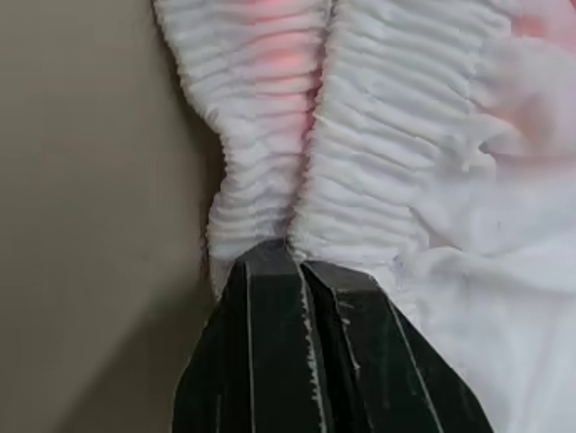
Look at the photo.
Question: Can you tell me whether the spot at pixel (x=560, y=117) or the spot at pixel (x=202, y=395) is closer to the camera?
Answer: the spot at pixel (x=202, y=395)

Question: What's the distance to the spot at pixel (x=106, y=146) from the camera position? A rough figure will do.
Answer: 9 centimetres

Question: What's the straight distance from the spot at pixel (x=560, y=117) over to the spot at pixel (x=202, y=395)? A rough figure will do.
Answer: 7 centimetres

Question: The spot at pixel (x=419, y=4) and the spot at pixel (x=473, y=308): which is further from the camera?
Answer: the spot at pixel (x=473, y=308)

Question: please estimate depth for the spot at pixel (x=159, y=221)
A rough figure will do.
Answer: 10 centimetres

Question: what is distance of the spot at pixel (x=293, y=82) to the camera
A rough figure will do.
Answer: 9 centimetres

